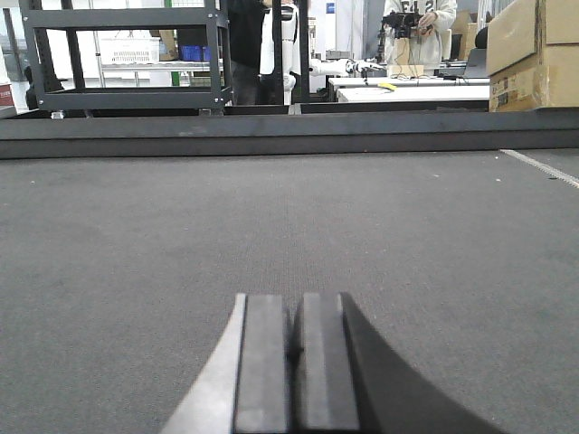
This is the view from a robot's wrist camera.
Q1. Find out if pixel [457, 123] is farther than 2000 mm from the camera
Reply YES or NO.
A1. NO

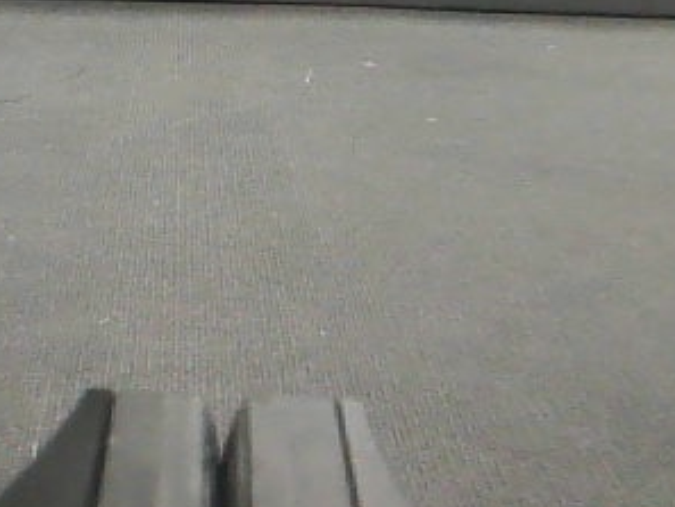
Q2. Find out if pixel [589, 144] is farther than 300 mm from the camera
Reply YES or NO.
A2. YES

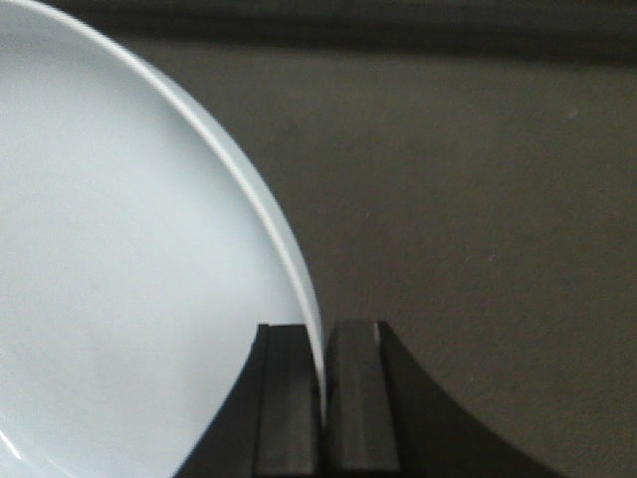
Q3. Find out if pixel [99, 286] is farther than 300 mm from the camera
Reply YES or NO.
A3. NO

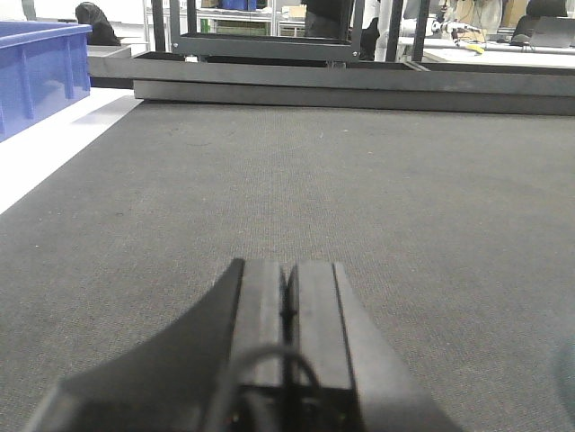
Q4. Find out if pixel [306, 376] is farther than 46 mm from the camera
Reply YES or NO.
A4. YES

